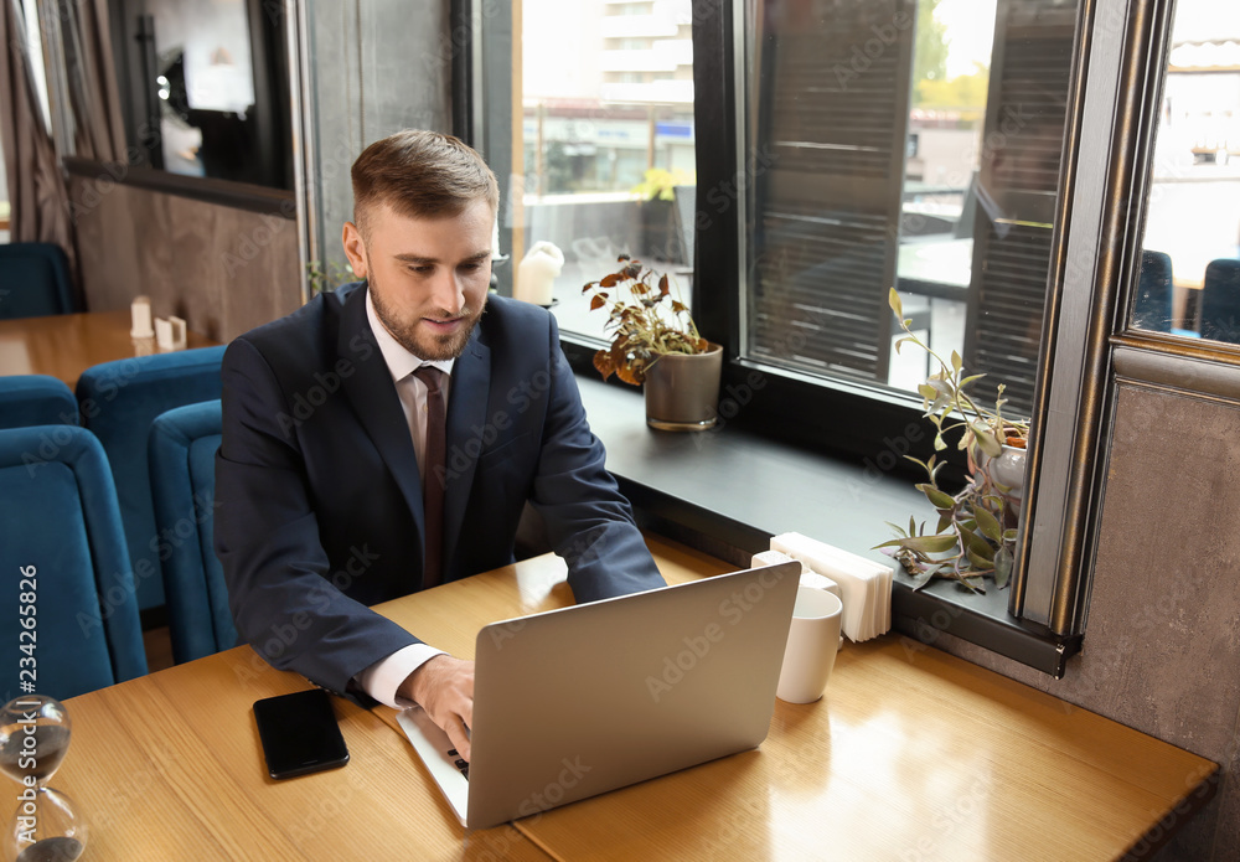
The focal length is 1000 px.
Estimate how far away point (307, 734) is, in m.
1.11
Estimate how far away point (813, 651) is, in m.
1.17
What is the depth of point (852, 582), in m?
1.33
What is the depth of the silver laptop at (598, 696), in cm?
96.4
